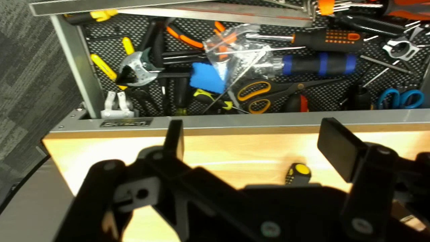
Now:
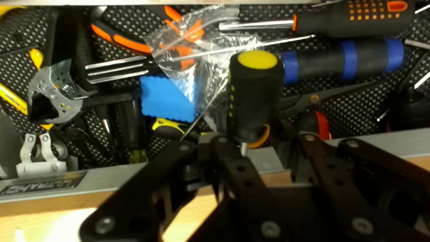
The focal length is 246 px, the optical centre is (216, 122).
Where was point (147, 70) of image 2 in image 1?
[199, 59]
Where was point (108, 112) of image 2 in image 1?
[166, 82]
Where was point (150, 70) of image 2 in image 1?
[200, 59]
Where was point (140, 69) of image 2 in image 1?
[195, 58]
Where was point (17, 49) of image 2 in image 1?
[114, 36]
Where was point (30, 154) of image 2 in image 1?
[111, 104]
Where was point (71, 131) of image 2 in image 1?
[138, 92]
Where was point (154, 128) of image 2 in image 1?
[194, 95]
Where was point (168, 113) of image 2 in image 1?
[207, 86]
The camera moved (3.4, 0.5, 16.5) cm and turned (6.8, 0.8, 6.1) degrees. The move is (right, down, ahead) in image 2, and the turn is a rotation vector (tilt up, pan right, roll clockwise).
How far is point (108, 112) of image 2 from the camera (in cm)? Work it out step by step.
Match in image 1: (166, 82)
Lens distortion: small
Without the rotation = (166, 82) rotated by (-6.8, -0.8, -6.1) degrees = (161, 117)
Disparity in x = 161 - 108 = 53 px
Pixels from centre = 161 - 216 = -55 px
Depth = (focal length * move right - pixels from centre * move ahead) / disparity = (246 * 3.4 - (-55) * 16.5) / 53 = (836.4 - (-907.5)) / 53 = 1743.9 / 53 = 32.9 cm
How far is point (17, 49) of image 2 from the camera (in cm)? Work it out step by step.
Match in image 1: (114, 36)
Lens distortion: small
Without the rotation = (114, 36) rotated by (-6.8, -0.8, -6.1) degrees = (106, 78)
Disparity in x = 106 - 17 = 89 px
Pixels from centre = 106 - 216 = -110 px
Depth = (focal length * move right - pixels from centre * move ahead) / disparity = (246 * 3.4 - (-110) * 16.5) / 89 = (836.4 - (-1815)) / 89 = 2651.4 / 89 = 29.8 cm
